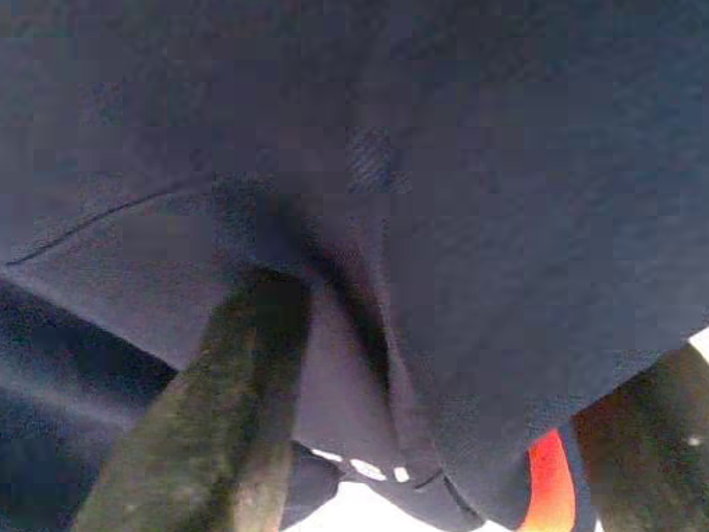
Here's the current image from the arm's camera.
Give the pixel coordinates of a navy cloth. x=406, y=199
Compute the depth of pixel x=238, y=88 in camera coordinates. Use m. The depth is 0.066m.
